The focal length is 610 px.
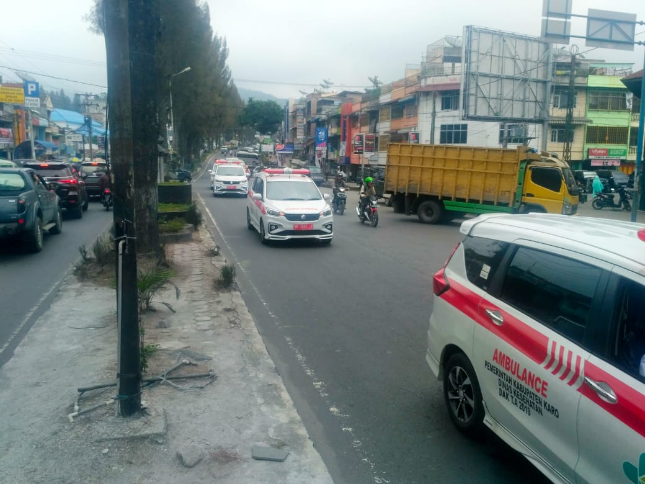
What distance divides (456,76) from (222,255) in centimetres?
3357

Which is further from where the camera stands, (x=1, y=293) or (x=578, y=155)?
(x=578, y=155)

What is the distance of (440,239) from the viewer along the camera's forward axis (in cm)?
1712

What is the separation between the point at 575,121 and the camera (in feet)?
154

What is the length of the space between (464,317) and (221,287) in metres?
5.69

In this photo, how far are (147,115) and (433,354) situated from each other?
314 inches

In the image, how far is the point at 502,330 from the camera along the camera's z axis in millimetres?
3992

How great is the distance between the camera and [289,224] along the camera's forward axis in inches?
559

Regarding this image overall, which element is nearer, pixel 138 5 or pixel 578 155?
pixel 138 5

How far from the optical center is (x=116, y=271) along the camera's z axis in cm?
543

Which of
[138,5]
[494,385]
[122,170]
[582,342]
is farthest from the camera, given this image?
[138,5]

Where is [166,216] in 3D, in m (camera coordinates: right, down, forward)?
(-4.17, -0.69, 16.25)

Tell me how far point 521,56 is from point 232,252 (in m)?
19.5

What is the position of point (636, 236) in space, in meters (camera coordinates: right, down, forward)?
(1.89, -0.04, 3.66)

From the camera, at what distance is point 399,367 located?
632cm

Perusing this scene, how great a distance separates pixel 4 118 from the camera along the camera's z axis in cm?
4741

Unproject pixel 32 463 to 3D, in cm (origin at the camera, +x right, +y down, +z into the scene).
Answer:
(-196, 150, 411)

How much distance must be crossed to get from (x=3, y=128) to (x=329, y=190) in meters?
24.8

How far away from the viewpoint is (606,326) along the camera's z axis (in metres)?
3.20

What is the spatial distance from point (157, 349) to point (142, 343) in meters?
0.73

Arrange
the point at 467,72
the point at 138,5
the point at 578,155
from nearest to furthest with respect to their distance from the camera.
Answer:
the point at 138,5 → the point at 467,72 → the point at 578,155

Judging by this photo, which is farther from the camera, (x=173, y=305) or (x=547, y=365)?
(x=173, y=305)

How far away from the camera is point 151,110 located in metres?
11.2
